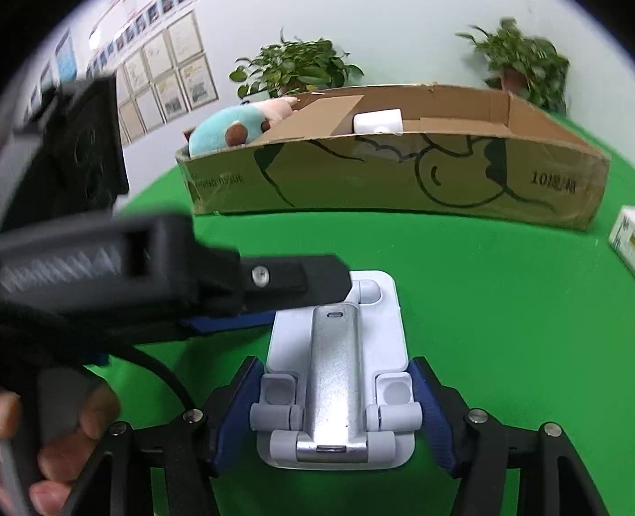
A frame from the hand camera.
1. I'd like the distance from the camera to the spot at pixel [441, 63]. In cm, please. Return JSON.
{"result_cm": 95.8}
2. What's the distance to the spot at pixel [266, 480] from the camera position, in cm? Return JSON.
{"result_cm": 9.7}
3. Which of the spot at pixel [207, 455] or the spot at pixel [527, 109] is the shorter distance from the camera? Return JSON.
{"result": "spot at pixel [207, 455]"}
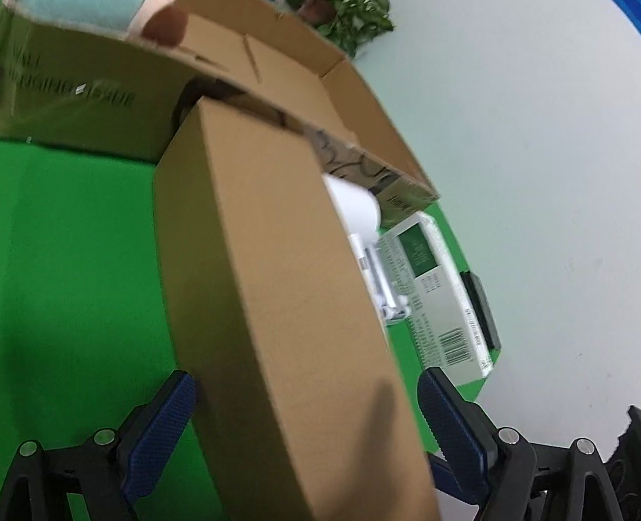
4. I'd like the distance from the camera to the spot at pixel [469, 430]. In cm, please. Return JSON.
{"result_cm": 6.9}
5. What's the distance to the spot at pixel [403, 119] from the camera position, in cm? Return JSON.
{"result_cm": 88.7}
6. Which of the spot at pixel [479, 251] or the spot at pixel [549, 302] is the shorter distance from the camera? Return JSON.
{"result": "spot at pixel [549, 302]"}
